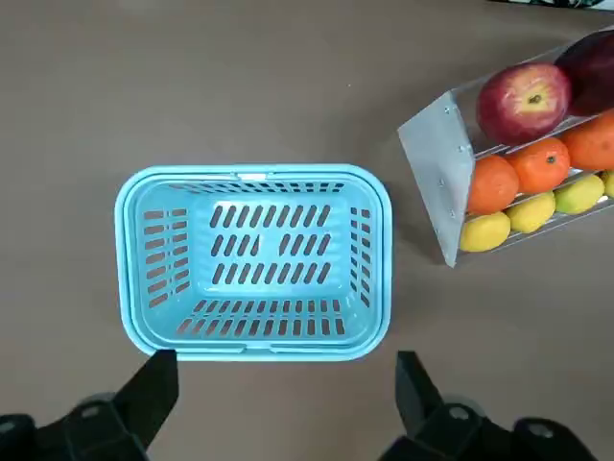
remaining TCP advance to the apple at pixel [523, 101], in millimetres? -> 209 mm.
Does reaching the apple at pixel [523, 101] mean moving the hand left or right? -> That's right.
